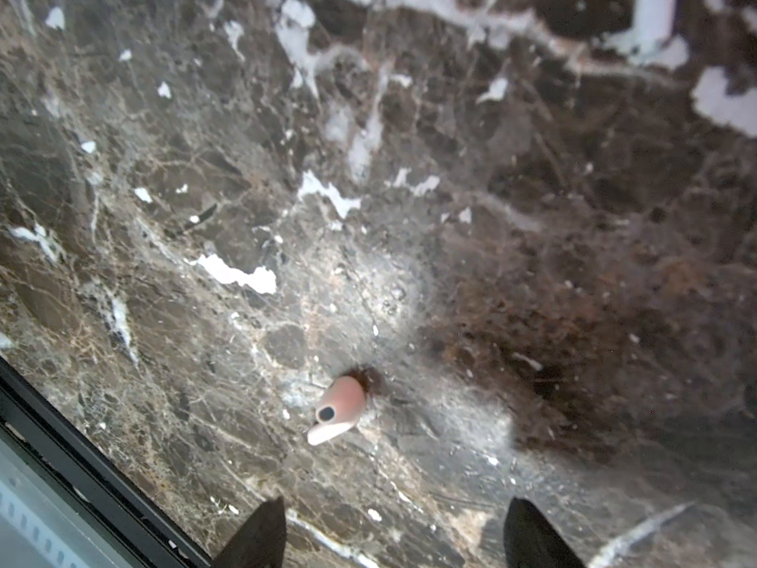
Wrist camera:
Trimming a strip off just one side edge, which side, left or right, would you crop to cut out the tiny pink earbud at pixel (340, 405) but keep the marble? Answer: Left
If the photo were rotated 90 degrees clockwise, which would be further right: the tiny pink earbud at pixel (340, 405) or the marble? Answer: The marble
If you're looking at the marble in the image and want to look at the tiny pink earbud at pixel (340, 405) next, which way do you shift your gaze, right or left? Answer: Left
